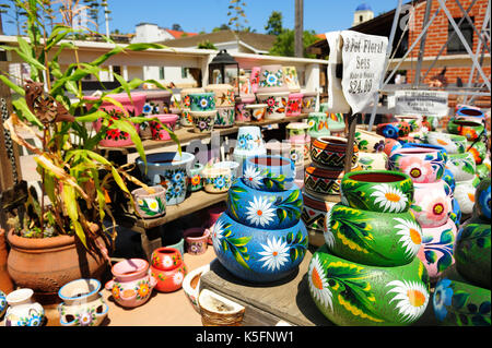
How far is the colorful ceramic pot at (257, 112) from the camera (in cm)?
331.6
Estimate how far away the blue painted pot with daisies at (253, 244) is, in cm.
127.1
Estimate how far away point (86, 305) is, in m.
1.815
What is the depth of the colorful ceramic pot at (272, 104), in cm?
341.6
